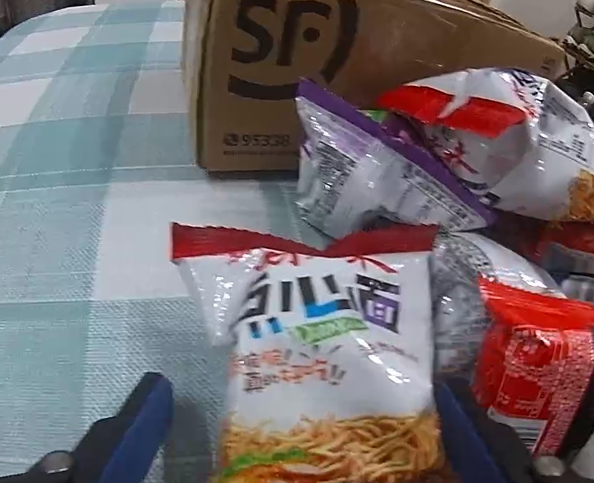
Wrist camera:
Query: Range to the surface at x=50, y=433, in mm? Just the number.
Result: 130
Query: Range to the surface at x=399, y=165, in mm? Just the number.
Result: 178
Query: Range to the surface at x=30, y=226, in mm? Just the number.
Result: 202
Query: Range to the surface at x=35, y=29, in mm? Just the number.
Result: 449
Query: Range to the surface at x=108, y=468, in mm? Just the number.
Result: 69
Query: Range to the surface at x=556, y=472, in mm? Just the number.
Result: 65
